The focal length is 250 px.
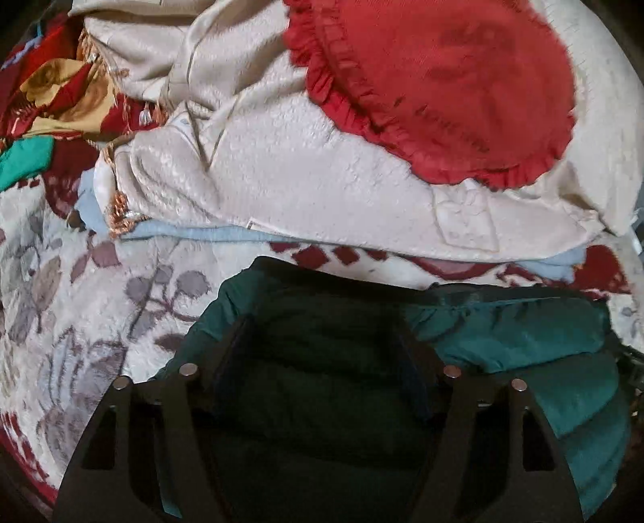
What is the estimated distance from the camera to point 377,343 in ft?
0.392

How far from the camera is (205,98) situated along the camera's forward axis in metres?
0.216

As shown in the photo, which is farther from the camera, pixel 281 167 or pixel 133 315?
pixel 281 167

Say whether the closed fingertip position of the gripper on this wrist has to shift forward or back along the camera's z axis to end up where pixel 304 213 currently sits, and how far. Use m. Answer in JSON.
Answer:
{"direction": "forward", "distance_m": 0.074}

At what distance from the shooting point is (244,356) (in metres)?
0.102

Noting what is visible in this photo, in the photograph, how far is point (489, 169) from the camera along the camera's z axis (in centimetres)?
23.7

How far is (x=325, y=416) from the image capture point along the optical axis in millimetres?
89

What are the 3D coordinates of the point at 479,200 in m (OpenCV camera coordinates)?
(0.191, -0.079, 0.245)

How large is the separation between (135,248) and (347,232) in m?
0.179

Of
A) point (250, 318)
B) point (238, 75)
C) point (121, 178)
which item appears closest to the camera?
point (250, 318)

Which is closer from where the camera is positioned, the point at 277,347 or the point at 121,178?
the point at 277,347

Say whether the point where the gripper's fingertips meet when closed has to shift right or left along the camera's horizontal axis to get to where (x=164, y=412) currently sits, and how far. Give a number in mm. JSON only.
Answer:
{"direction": "left", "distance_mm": 42}

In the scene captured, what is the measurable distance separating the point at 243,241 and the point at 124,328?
0.371 ft

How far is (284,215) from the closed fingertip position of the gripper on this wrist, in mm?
106

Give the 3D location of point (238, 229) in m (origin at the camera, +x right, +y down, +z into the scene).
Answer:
(-0.063, -0.028, 0.184)

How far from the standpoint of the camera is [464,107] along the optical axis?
0.182m

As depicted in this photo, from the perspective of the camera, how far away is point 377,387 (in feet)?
0.337

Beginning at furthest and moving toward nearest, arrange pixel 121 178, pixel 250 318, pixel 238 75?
pixel 238 75
pixel 121 178
pixel 250 318

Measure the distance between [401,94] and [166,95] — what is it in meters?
0.280

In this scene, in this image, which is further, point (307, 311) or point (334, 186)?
point (334, 186)

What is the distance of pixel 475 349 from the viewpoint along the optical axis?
0.128 m

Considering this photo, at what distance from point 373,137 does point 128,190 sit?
0.244 meters

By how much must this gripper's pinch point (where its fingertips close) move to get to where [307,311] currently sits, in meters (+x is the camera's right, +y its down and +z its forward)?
(-0.006, -0.011, -0.001)

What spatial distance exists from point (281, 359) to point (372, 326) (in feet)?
0.162

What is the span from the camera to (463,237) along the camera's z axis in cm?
22.5

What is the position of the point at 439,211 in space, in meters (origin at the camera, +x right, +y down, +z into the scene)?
(0.125, -0.057, 0.235)

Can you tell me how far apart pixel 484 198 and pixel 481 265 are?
96 millimetres
